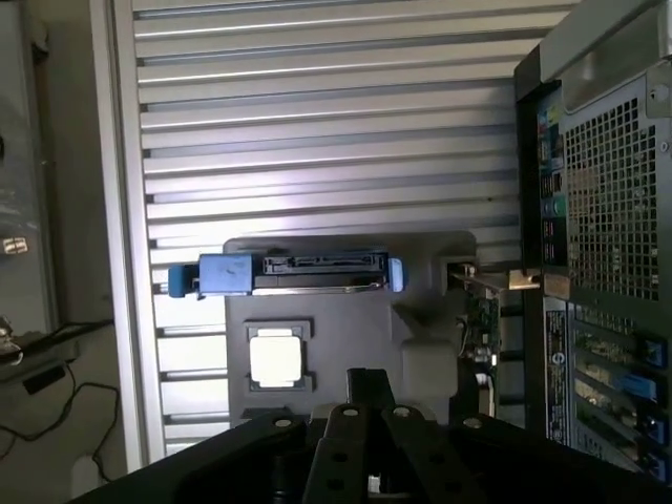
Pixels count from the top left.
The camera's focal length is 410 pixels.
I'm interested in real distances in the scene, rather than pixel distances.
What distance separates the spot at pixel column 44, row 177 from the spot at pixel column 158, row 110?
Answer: 40.3 in.
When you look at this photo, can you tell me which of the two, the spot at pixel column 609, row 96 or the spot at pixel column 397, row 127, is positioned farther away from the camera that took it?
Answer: The spot at pixel column 397, row 127.
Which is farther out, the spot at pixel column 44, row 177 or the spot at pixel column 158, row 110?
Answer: The spot at pixel column 44, row 177.
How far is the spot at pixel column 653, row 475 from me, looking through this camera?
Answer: 8.9 in.
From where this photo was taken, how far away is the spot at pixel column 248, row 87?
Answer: 14.2 in.
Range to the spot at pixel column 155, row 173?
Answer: 14.5 in.
